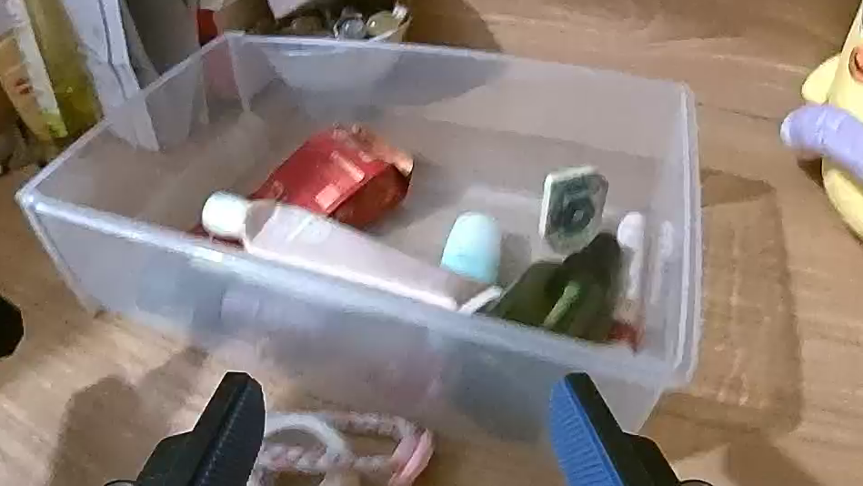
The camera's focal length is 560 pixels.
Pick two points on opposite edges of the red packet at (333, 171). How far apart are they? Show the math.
Real span ≈ 6.6 cm
Edge pixels: (288, 158), (407, 193)
Span in pixels = √((407 - 288)² + (193 - 158)²) = 124 px
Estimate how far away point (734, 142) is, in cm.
31.6
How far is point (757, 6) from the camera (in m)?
0.29
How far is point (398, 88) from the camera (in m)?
0.28
